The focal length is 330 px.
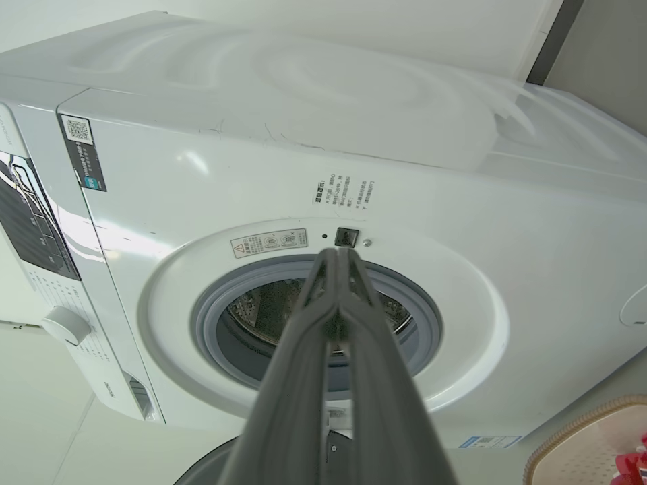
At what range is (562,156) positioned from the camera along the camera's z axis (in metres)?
0.34

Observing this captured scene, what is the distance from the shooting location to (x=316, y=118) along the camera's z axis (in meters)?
0.31

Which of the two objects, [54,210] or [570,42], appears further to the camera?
[570,42]

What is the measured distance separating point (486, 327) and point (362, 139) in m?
0.31

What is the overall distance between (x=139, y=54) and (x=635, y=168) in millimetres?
584

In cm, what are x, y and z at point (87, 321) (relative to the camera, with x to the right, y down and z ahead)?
(-30.2, 10.2, 42.9)

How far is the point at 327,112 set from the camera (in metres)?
0.33

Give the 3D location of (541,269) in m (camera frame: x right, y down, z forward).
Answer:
(0.228, 0.028, 0.337)

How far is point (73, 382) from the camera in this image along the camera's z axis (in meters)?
1.09

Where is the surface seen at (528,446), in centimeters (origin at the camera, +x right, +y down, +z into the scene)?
(42.1, 42.0, 65.7)

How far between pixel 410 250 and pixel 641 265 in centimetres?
24.8

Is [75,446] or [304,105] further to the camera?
[75,446]

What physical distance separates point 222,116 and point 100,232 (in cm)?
16.8

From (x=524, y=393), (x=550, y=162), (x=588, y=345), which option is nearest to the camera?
(x=550, y=162)

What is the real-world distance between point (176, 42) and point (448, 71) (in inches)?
19.95

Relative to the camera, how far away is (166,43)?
43.6 cm

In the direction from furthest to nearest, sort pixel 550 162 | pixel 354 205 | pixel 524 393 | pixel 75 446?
1. pixel 75 446
2. pixel 524 393
3. pixel 550 162
4. pixel 354 205

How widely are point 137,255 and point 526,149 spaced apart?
420mm

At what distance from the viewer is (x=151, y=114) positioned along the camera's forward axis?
0.26 m

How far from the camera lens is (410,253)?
352 millimetres

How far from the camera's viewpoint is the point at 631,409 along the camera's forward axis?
0.34 metres

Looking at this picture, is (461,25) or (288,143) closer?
(288,143)

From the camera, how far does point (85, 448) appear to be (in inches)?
37.58
